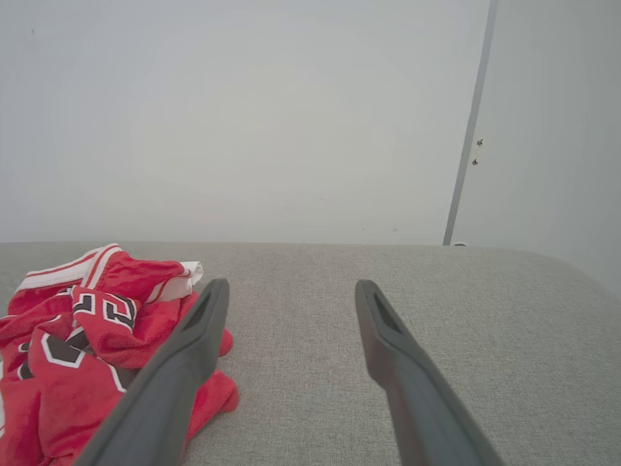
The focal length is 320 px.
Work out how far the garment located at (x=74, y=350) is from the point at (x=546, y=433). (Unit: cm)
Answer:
30.5
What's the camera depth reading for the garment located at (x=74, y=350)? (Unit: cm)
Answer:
18.1
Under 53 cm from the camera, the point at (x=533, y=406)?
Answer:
Yes
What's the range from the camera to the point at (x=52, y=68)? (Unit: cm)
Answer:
52.5
